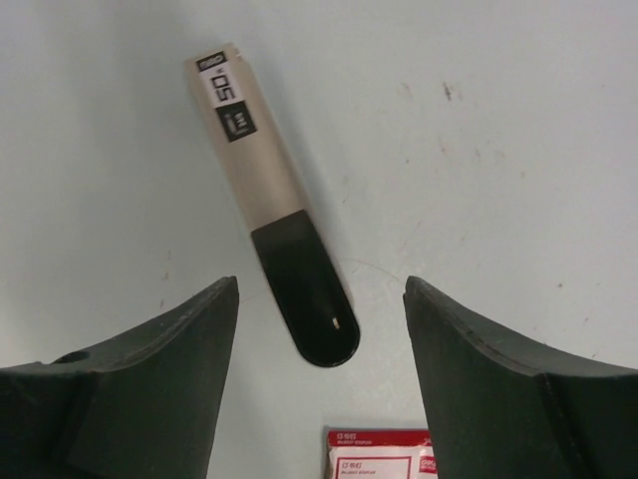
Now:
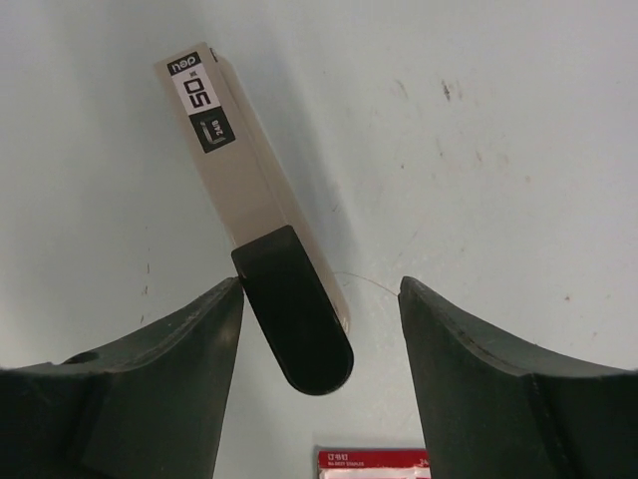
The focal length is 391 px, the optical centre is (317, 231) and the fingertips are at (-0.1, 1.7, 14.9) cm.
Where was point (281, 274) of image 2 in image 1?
[296, 254]
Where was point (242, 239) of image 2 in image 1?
[261, 221]
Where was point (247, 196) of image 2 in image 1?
[266, 182]
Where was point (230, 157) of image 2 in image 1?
[252, 146]
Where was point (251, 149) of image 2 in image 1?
[271, 139]
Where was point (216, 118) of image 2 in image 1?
[240, 111]
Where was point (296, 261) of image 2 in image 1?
[309, 245]
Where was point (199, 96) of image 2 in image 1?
[225, 91]
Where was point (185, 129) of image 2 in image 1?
[211, 120]
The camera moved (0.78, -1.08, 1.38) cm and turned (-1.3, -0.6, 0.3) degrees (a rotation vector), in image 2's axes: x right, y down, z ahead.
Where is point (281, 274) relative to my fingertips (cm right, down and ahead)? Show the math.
Same point in image 1: (296, 254)
Lens distortion: small
With the camera's turn undone = (296, 254) rotated by (1.3, 0.6, -0.3) degrees = (300, 245)
Disparity in y = 245 − 274 = -29 px
Pixels from centre = 245 − 231 = 14 px
Depth = (focal length × move down − pixels from centre × move ahead) ÷ disparity = (391 × (-1.08) − 14 × 1.38) ÷ (-29) = (-422.28 − 19.32) ÷ (-29) = -441.6 ÷ (-29) = 15.2 cm
Right of the camera = (x − centre x) × depth ÷ focal length = (281 − 317) × 15.2 ÷ 391 = -1.4 cm
Down from the camera = (y − centre y) × depth ÷ focal length = (274 − 231) × 15.2 ÷ 391 = 1.7 cm
From the fingertips = (right, down, depth) − fingertips = (-1.4, 1.7, 15.2) − (-0.1, 1.7, 14.9) = (-1.3, 0.0, 0.3) cm
Is that point where the fingertips would close? yes
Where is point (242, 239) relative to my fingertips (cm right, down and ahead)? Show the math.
Same point in image 1: (261, 221)
Lens distortion: small
With the camera's turn undone = (261, 221) rotated by (1.3, 0.6, -0.3) degrees = (265, 212)
Disparity in y = 212 − 239 = -27 px
Pixels from centre = 212 − 231 = -19 px
Depth = (focal length × move down − pixels from centre × move ahead) ÷ disparity = (391 × (-1.08) − (-19) × 1.38) ÷ (-27) = (-422.28 − (-26.22)) ÷ (-27) = -396.06 ÷ (-27) = 14.7 cm
Right of the camera = (x − centre x) × depth ÷ focal length = (242 − 317) × 14.7 ÷ 391 = -2.8 cm
Down from the camera = (y − centre y) × depth ÷ focal length = (239 − 231) × 14.7 ÷ 391 = 0.3 cm
From the fingertips = (right, down, depth) − fingertips = (-2.8, 0.3, 14.7) − (-0.1, 1.7, 14.9) = (-2.7, -1.4, -0.2) cm
Is that point where the fingertips would close? maybe
